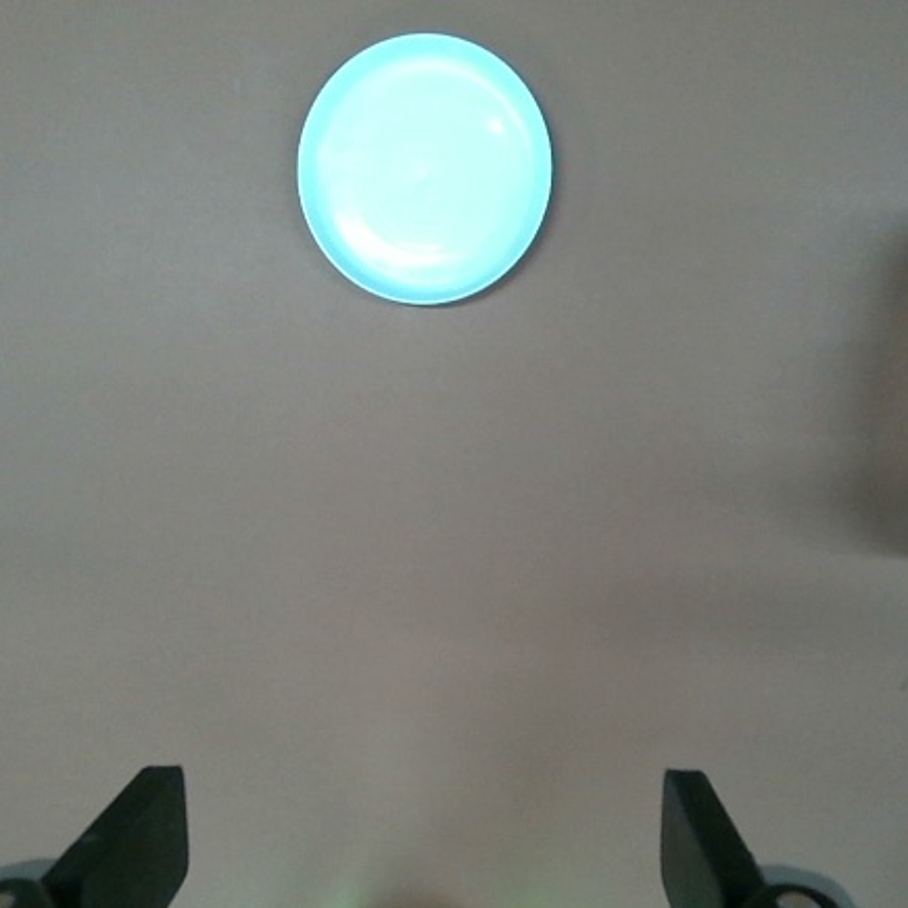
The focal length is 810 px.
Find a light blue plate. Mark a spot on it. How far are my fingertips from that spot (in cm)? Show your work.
Where the fingertips would meet: at (423, 815), depth ~ 16.4 cm
Light blue plate: at (422, 161), depth ~ 58.9 cm
Ahead = object depth - fingertip depth = 58.9 - 16.4 = 42.5 cm
Right of the fingertips ~ -2.7 cm
Down from the fingertips ~ -31.7 cm
Distance = sqrt(ahead**2 + right**2 + down**2) = sqrt(42.5**2 + (-2.7)**2 + (-31.7)**2) = 53.1 cm
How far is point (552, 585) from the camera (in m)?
0.66
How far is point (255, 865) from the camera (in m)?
0.73
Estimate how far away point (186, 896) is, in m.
0.74
